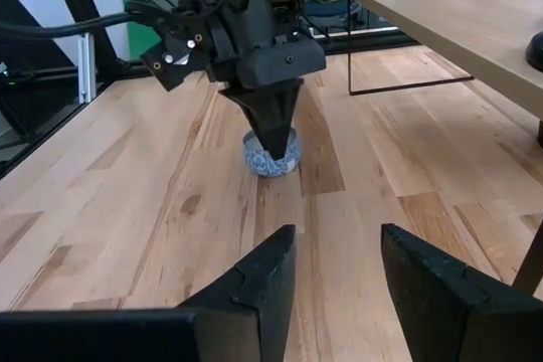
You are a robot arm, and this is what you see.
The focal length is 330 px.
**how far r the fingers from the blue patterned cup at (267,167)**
0.235 meters

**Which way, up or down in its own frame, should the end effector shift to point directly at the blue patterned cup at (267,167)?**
down

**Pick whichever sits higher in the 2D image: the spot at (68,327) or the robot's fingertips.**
the robot's fingertips

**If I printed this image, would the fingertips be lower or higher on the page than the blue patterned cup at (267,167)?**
lower

